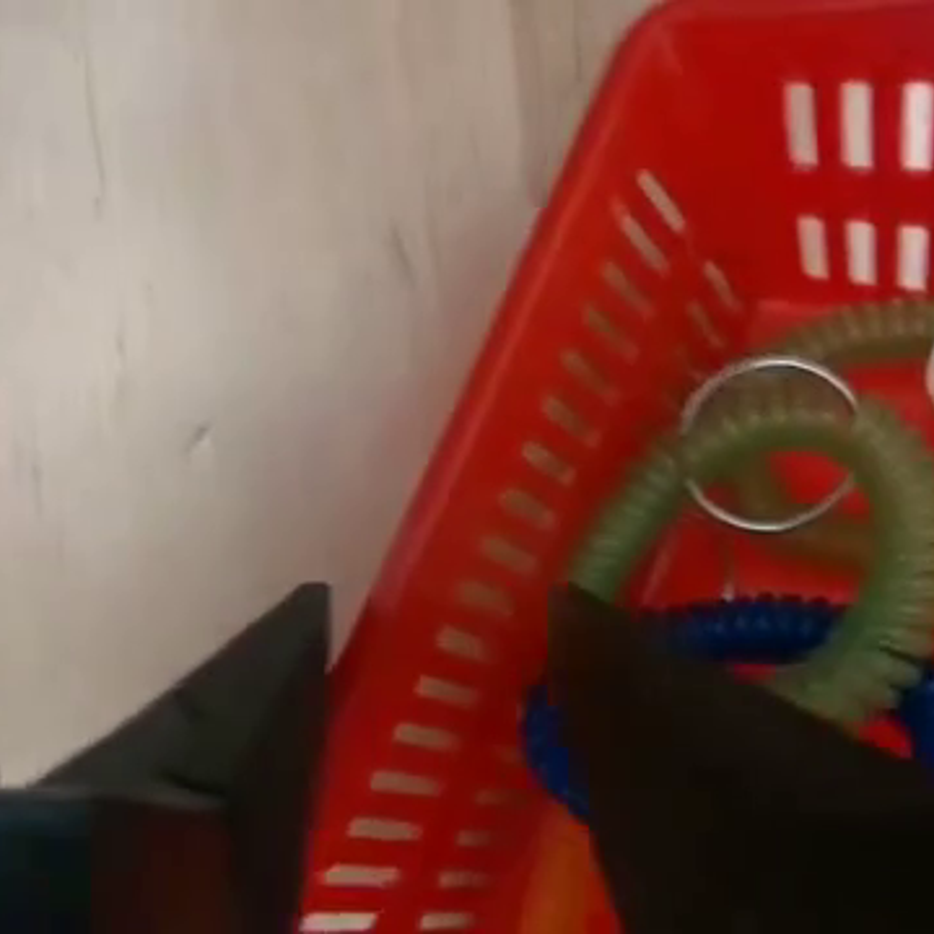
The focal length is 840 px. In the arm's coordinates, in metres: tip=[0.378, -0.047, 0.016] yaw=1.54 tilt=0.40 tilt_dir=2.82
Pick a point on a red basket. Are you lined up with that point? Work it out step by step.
Red basket: pixel (844, 151)
Going straight down, the gripper lands at: (459, 613)
Error right in the picture ≈ 0.050 m
Error up in the picture ≈ 0.061 m
Picture right, in the arm's axes = (cos(yaw), sin(yaw)) = (cos(1.54), sin(1.54)) = (0.031, 1.000)
Picture up, in the arm's axes = (-sin(yaw), cos(yaw)) = (-1.000, 0.031)
Move = error right × picture right + error up × picture up = 0.050 × (0.031, 1.000) + 0.061 × (-1.000, 0.031) = (-0.059, 0.052) m
Target = tip + move = (0.378, -0.047) + (-0.059, 0.052) = (0.319, 0.005) m
Length of the move = √((-0.059)² + 0.052²) = 0.079 m
Lined up (within 0.02 m)? 0.079 ≥ 0.02, so no
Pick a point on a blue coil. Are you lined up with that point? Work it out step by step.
Blue coil: pixel (753, 631)
Going straight down, the gripper lands at: (459, 613)
Error right in the picture ≈ 0.036 m
Error up in the picture ≈ -0.002 m
Picture right, in the arm's axes = (cos(yaw), sin(yaw)) = (cos(1.54), sin(1.54)) = (0.031, 1.000)
Picture up, in the arm's axes = (-sin(yaw), cos(yaw)) = (-1.000, 0.031)
Move = error right × picture right + error up × picture up = 0.036 × (0.031, 1.000) + (-0.002) × (-1.000, 0.031) = (0.003, 0.036) m
Target = tip + move = (0.378, -0.047) + (0.003, 0.036) = (0.381, -0.011) m
Length of the move = √(0.003² + 0.036²) = 0.036 m
Lined up (within 0.02 m)? 0.036 ≥ 0.02, so no
